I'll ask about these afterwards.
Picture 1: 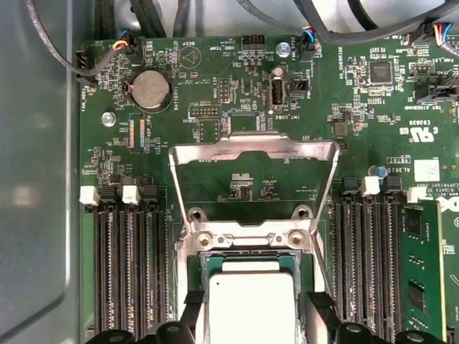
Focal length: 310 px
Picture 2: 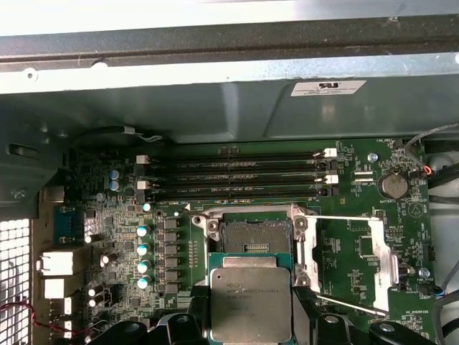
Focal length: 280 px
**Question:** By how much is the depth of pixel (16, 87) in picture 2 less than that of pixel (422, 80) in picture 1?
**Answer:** 0.071 meters.

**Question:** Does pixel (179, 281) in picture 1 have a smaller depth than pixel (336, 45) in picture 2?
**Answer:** No.

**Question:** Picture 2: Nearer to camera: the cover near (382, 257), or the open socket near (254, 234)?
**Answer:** The cover.

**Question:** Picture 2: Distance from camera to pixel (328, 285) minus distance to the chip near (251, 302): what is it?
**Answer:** Roughly 0.084 meters.

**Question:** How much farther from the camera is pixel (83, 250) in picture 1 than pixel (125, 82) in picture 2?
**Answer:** 0.073 meters.

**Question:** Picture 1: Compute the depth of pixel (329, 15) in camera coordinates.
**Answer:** Roughly 0.181 meters.

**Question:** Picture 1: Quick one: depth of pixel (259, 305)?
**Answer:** Roughly 0.153 meters.

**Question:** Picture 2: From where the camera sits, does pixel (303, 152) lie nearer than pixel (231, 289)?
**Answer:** No.

